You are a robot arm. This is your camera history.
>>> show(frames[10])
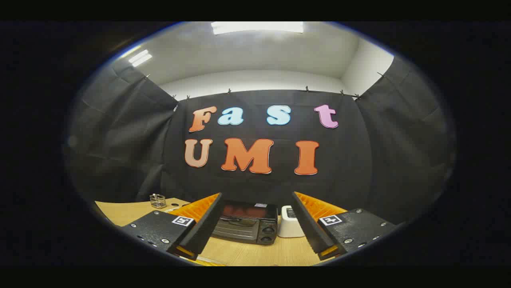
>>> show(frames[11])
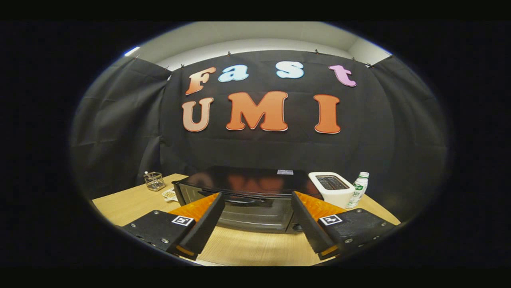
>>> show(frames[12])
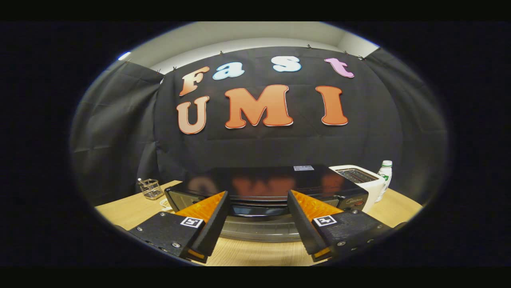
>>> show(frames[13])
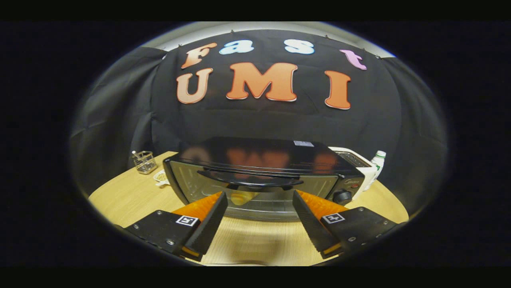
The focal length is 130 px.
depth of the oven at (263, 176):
18.6 cm
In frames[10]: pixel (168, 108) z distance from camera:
113.9 cm
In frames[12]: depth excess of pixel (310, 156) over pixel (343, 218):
61.9 cm
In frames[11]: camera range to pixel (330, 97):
70.1 cm
